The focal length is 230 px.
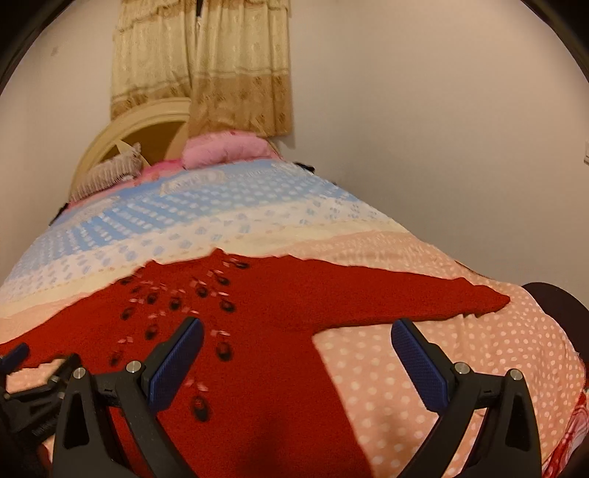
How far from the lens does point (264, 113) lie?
1.43m

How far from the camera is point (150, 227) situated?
524 mm

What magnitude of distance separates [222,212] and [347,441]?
566mm

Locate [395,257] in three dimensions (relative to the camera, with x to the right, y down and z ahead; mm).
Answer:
(191, 7, 411)

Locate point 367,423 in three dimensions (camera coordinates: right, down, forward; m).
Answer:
(0.069, 0.166, 0.168)

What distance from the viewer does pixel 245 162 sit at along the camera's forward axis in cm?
110.8

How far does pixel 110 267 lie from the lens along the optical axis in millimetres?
375

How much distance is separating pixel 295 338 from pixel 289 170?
32.96 inches

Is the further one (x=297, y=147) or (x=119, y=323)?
(x=297, y=147)

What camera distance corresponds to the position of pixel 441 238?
109.8 cm

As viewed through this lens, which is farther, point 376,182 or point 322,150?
point 322,150

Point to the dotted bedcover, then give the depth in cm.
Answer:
(388, 374), 21.4 cm

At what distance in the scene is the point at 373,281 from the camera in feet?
1.13

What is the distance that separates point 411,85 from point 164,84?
1.62m

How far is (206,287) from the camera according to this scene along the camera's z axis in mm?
336

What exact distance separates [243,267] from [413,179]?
1213 mm

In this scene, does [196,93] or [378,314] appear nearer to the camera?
[378,314]

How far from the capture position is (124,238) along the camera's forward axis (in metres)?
0.48
